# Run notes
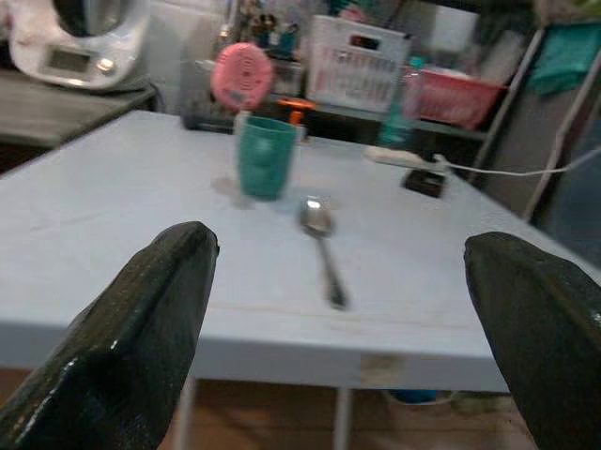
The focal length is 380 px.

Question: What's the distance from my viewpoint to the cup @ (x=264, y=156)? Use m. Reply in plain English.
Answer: Depth: 0.462 metres.

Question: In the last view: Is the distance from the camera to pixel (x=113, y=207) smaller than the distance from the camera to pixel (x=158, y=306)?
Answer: No.

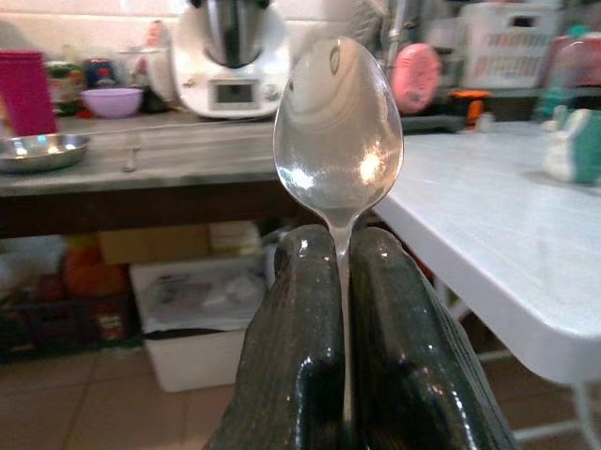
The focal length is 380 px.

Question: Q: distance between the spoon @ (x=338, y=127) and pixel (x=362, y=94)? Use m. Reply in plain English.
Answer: Looks like 0.013 metres.

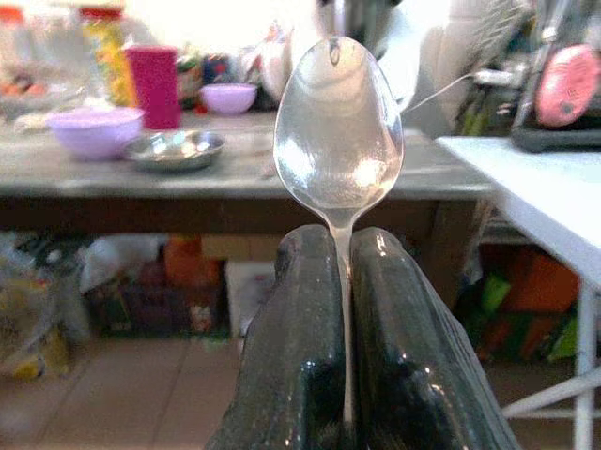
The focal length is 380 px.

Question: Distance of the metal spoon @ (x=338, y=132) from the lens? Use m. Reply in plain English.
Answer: Estimated at 0.122 metres.

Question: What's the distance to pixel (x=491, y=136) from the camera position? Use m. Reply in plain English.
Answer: It's about 0.961 metres away.

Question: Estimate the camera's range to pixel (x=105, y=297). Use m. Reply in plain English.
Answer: It's 1.184 metres away.

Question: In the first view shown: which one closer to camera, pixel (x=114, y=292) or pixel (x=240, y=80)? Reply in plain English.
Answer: Pixel (x=114, y=292) is closest.

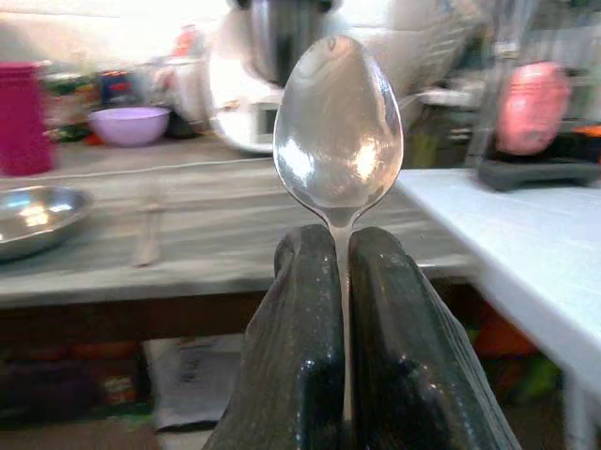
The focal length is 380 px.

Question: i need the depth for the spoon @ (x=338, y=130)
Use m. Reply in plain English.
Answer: The camera is 0.118 metres from the spoon @ (x=338, y=130).

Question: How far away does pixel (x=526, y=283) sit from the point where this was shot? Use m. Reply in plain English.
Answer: 0.368 metres, roughly.

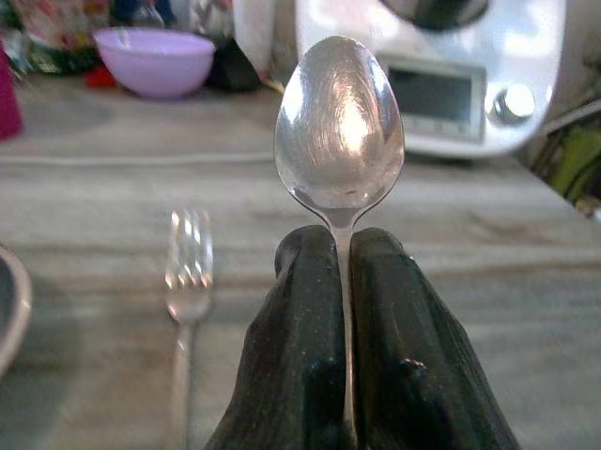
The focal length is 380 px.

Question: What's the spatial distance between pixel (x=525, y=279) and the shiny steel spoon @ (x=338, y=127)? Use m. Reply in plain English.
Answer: It comes to 0.211 metres.

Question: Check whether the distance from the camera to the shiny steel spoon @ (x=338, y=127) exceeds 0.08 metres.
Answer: Yes.

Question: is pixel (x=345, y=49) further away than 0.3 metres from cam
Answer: No.

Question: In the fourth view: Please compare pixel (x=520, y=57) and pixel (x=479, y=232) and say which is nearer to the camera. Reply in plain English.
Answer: That's pixel (x=479, y=232).

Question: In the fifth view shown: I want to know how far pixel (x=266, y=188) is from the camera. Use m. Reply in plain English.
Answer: Pixel (x=266, y=188) sits about 0.314 metres away.

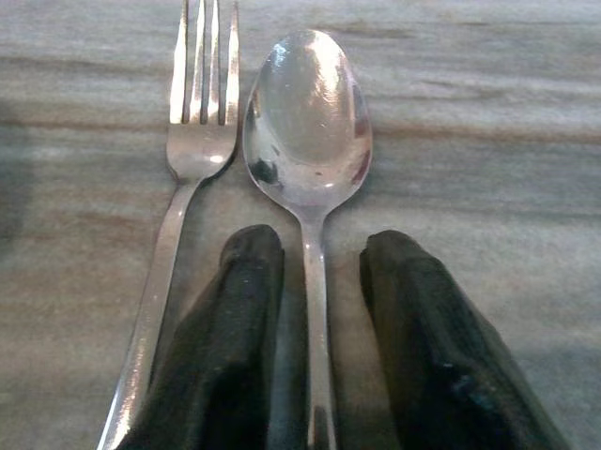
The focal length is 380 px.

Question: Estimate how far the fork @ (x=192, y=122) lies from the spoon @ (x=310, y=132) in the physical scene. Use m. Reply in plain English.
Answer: Approximately 0.039 metres.

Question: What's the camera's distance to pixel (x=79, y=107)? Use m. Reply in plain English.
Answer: I'd say 0.133 metres.

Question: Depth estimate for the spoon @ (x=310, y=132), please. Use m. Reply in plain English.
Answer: The spoon @ (x=310, y=132) sits about 0.121 metres away.

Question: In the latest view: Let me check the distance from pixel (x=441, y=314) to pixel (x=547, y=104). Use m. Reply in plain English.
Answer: approx 0.117 metres

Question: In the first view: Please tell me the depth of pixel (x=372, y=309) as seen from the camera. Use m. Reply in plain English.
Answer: That's 0.320 metres.

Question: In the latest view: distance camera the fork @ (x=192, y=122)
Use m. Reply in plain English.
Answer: 0.126 metres from the camera.

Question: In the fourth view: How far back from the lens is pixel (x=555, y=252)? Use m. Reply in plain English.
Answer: About 0.428 metres from the camera.

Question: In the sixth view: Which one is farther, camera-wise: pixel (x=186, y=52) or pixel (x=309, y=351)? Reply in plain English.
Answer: Pixel (x=186, y=52), it's more distant.

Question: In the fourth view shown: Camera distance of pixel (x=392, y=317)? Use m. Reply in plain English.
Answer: Around 0.062 metres.

